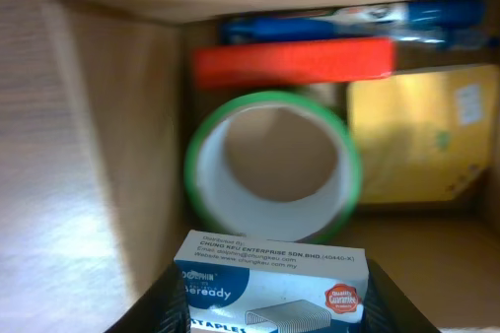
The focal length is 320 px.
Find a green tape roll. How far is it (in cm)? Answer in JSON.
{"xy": [308, 220], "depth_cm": 19.3}
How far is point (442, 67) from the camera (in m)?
0.173
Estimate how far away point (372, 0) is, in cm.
15.5
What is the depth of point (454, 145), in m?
0.185
